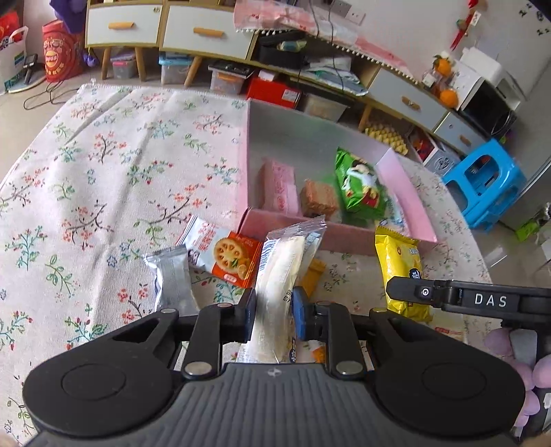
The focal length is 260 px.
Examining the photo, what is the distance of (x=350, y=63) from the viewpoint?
0.74m

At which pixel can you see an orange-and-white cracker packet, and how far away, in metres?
(224, 256), 0.171 metres

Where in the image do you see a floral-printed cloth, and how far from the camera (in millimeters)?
(103, 172), 187 millimeters

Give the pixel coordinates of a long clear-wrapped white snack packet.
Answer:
(281, 275)

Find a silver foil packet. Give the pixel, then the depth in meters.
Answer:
[170,275], 0.154 meters

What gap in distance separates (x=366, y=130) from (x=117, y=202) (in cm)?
102.6

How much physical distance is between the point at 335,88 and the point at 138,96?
2.367 ft

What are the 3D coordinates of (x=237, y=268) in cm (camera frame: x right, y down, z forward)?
(-2.3, 2.3, 16.9)

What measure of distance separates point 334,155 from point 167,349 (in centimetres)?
29.4

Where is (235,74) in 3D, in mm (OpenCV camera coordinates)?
(-127, -542, 743)

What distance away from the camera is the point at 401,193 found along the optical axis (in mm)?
290

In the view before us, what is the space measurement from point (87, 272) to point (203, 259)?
85 mm

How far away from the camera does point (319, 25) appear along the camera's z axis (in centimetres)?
61.2

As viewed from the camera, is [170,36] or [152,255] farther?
[170,36]

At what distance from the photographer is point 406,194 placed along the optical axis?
281mm

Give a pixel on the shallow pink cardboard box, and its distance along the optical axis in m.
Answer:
(344, 232), 0.194 m

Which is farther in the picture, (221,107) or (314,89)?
(314,89)

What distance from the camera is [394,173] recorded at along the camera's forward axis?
0.30m

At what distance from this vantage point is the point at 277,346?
0.12 meters

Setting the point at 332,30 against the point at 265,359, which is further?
the point at 332,30

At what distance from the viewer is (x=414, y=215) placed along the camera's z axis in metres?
0.26

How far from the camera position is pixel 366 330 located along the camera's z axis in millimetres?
88
